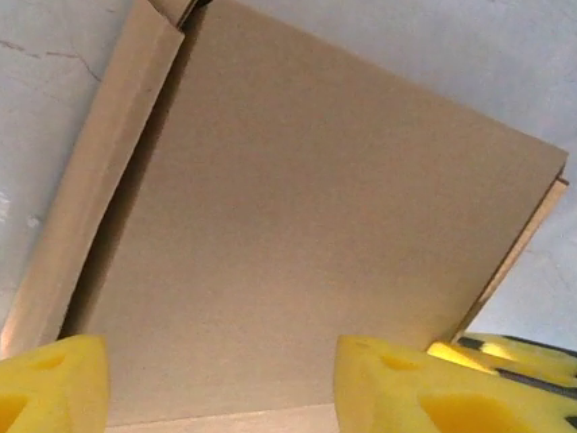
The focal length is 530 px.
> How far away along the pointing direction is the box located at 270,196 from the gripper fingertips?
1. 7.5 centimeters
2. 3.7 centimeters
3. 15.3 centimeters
1.
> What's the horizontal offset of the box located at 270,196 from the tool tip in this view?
1.5 centimeters right
